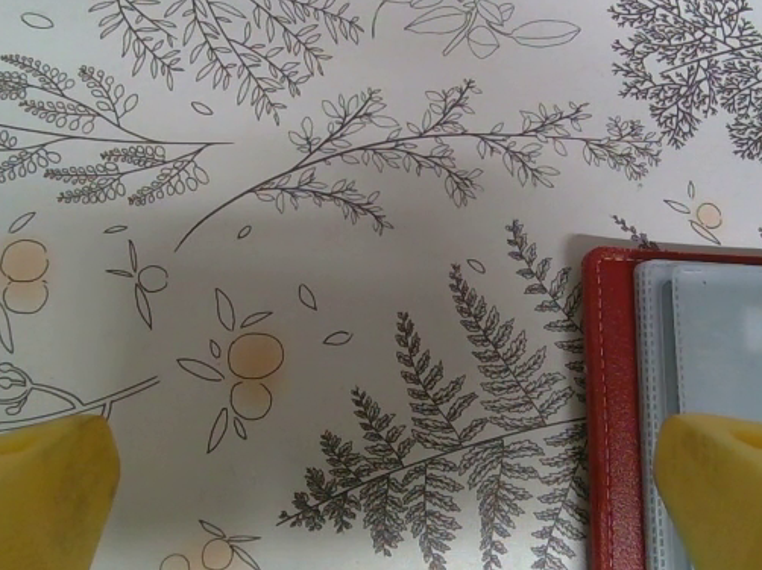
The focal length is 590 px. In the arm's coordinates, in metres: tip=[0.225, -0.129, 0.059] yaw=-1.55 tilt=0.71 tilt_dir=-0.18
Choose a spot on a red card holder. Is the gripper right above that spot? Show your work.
Red card holder: at (612, 429)
Where the gripper would land: (373, 414)
Gap right in the picture ≈ 0.056 m
Gap up in the picture ≈ -0.004 m
Picture right, in the arm's axes = (cos(yaw), sin(yaw)) = (cos(-1.55), sin(-1.55)) = (0.021, -1.000)
Picture up, in the arm's axes = (-sin(yaw), cos(yaw)) = (1.000, 0.021)
Move = gap right × picture right + gap up × picture up = 0.056 × (0.021, -1.000) + (-0.004) × (1.000, 0.021) = (-0.003, -0.056) m
New position = tip + move = (0.225, -0.129) + (-0.003, -0.056) = (0.222, -0.185) m
Distance to move = √((-0.003)² + (-0.056)²) = 0.056 m
Lined up (within 0.02 m)? 0.056 ≥ 0.02, so no
